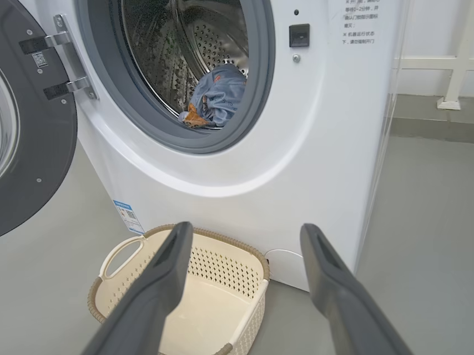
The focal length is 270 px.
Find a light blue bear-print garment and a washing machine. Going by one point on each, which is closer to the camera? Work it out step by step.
Light blue bear-print garment: pixel (217, 96), depth ≈ 49.0 cm
Washing machine: pixel (29, 69), depth ≈ 40.3 cm
Depths: 40.3 < 49.0
Closer to the camera: washing machine
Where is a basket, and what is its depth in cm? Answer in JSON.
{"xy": [212, 325], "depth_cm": 50.0}
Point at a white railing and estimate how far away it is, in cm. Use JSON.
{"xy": [458, 63], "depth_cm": 76.3}
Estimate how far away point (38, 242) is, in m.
0.764
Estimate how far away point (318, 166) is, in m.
0.332
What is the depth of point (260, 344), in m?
0.443
